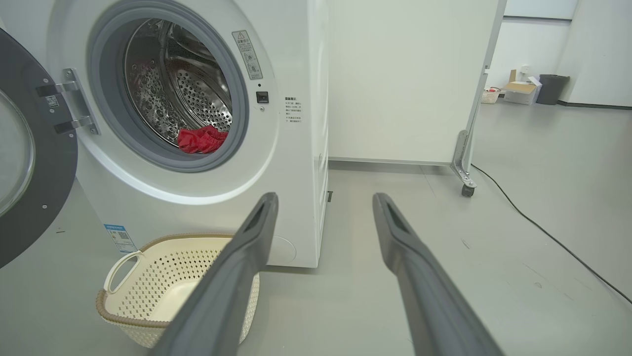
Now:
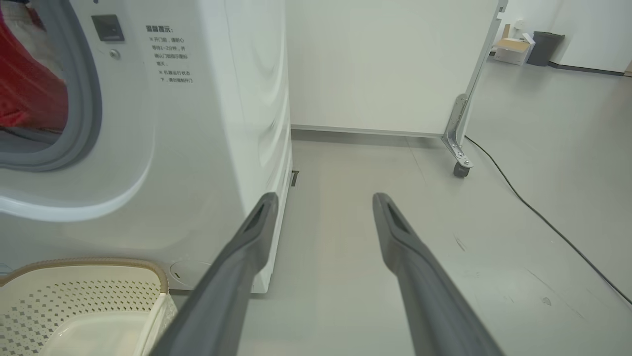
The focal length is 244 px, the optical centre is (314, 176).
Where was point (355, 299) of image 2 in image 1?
[382, 278]
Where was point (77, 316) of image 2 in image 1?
[182, 281]
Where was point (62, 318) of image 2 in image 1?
[172, 281]
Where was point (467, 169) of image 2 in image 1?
[472, 189]
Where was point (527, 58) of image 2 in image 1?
[536, 98]
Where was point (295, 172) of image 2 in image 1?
[330, 192]
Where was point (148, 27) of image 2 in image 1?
[286, 98]
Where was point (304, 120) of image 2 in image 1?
[338, 153]
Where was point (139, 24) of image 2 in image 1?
[282, 96]
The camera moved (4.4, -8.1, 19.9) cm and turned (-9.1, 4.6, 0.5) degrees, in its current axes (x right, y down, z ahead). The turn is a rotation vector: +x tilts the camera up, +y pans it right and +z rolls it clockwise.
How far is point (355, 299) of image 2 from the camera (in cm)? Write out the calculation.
Match in image 1: (382, 278)
Lens distortion: small
Without the rotation = (382, 278) rotated by (9.1, -4.6, -0.5) degrees = (359, 233)
Parallax in y = 233 - 299 = -66 px
Pixels from centre = 233 - 176 = 57 px
Depth = (focal length · move down - pixels from centre · move ahead) / parallax = (244 · (-8.1) - 57 · 19.9) / (-66) = (-1976.4 - 1134.3) / (-66) = -3110.7 / (-66) = 47.1 cm
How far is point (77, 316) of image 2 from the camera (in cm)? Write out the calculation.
Match in image 1: (182, 281)
Lens distortion: too large to triangulate
Depth ≈ 40.6 cm
